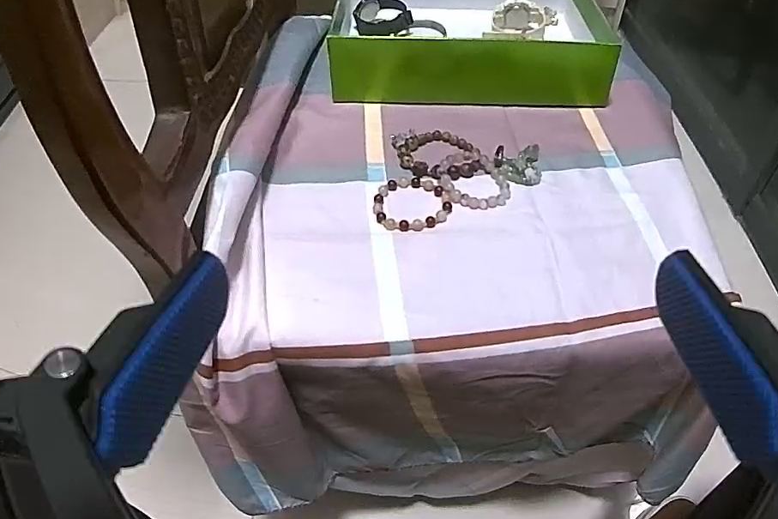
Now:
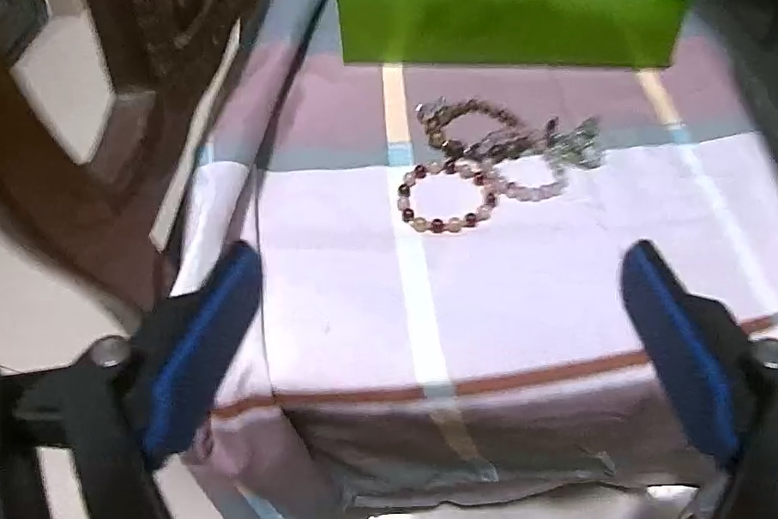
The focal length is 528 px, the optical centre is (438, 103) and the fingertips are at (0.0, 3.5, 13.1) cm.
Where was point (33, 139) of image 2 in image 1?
[113, 135]
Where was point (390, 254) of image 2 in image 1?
[366, 246]
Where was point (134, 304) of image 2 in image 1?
[167, 268]
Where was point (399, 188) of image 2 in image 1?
[374, 197]
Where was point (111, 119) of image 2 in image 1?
[153, 132]
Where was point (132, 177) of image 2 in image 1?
[173, 173]
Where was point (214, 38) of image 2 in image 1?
[231, 77]
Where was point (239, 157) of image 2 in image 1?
[250, 169]
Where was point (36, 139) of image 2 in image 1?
[115, 135]
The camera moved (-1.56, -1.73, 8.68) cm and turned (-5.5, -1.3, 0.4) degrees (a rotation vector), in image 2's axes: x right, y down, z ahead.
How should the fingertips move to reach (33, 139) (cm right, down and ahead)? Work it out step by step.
Match in image 1: (113, 135)
Lens distortion: too large to triangulate
Depth ≈ 14.4 cm
Right of the camera ≈ -14.2 cm
Down from the camera ≈ 1.3 cm
From the fingertips = (right, down, depth) - fingertips = (-14.2, 1.3, 14.4) - (0.0, 3.5, 13.1) = (-14.2, -2.2, 1.3) cm
Between the fingers? no
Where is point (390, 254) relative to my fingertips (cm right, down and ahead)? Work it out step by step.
Match in image 1: (366, 246)
Lens distortion: small
Corrected for the turn = (366, 246) rotated by (5.5, 1.3, -0.4) degrees = (380, 193)
Disparity in y = 193 - 254 = -61 px
Pixels from centre = 193 - 103 = 90 px
Depth = (focal length · move down - pixels from centre · move ahead) / disparity = (528 · (-1.73) - 90 · 8.68) / (-61) = (-913.44 - 781.2) / (-61) = -1694.64 / (-61) = 27.8 cm
Right of the camera ≈ -2.6 cm
Down from the camera ≈ 8.2 cm
From the fingertips = (right, down, depth) - fingertips = (-2.6, 8.2, 27.8) - (0.0, 3.5, 13.1) = (-2.6, 4.7, 14.7) cm
Between the fingers? no
